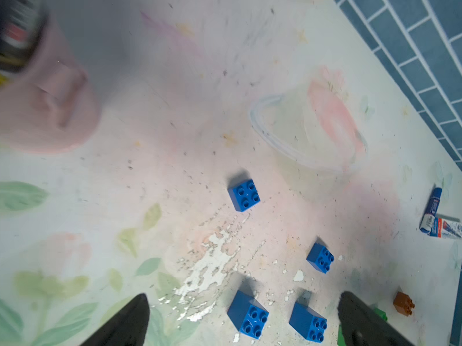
Please state the horizontal and vertical adjustment that aligns the gripper's axis with the small blue brick at (247, 314). Answer in a sentence. Answer: Centering the claw on the small blue brick at (247, 314) means moving it 4 millimeters right and 147 millimeters down.
In the left-right direction, how far is the blue square lego brick at (243, 193) from the fingers? Answer in a sentence. Answer: The arm's lateral step to align the jaws with the blue square lego brick at (243, 193) is 1 millimeter left.
Estimate how much forward motion is left before the fingertips draw even with the blue square lego brick at (243, 193). Answer in a sentence. Answer: Along the gripper's pointing direction, the blue square lego brick at (243, 193) lies ahead of the fingertips by 154 millimeters.
How far ahead, along the approach direction, is the small blue brick at (247, 314) from the gripper fingers? Answer in a sentence. Answer: Along the gripper's pointing direction, the small blue brick at (247, 314) lies ahead of the fingertips by 81 millimeters.
